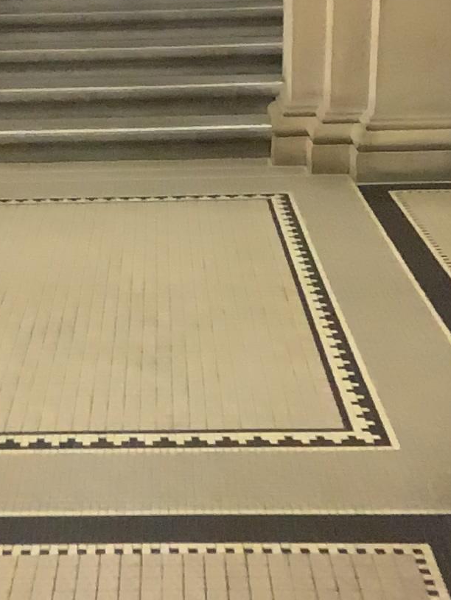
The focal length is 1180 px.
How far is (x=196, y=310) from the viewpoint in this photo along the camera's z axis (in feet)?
12.7

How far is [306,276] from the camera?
13.7 ft

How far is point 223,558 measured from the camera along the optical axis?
8.24 feet

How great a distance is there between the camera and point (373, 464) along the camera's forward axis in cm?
290

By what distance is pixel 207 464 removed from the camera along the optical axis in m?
2.89

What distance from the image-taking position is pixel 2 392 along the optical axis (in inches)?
129

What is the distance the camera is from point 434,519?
265 cm
